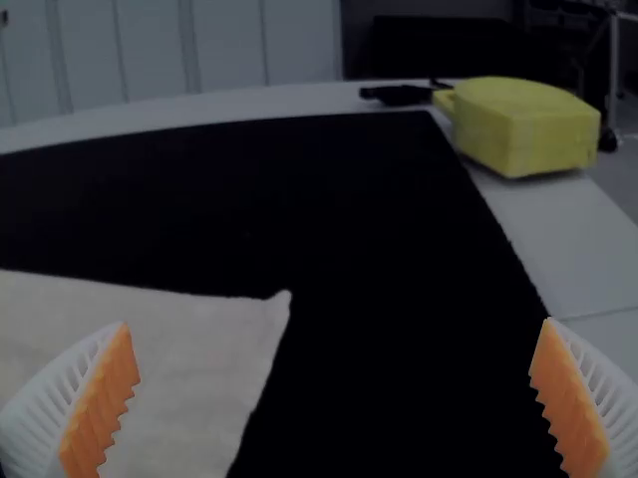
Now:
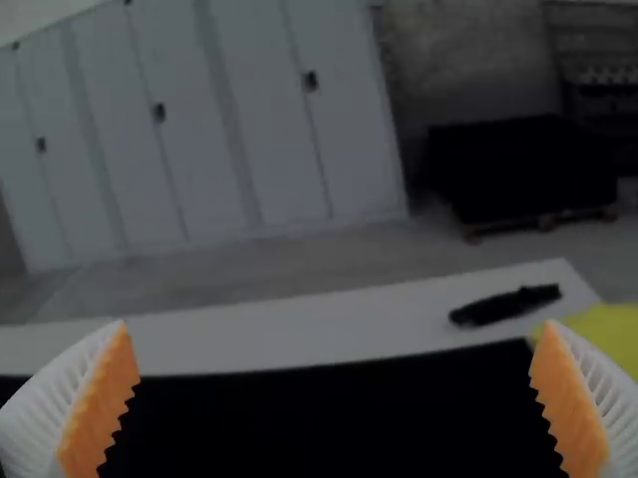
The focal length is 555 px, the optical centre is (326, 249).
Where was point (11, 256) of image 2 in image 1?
out of view
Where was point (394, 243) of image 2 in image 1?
hidden
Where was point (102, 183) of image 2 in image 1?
[55, 52]
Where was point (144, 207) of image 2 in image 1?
[92, 74]
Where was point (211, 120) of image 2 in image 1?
out of view
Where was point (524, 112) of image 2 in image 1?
[470, 14]
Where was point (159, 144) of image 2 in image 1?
[113, 15]
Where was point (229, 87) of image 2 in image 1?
out of view
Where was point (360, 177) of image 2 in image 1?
[300, 53]
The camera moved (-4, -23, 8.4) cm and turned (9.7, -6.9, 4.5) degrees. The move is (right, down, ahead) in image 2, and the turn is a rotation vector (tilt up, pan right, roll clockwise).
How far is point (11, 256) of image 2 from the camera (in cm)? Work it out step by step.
In image 1: out of view, so can't triangulate
Depth: about 379.8 cm
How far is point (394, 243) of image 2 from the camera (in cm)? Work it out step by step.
In image 1: hidden, so can't triangulate
Depth: about 319.1 cm
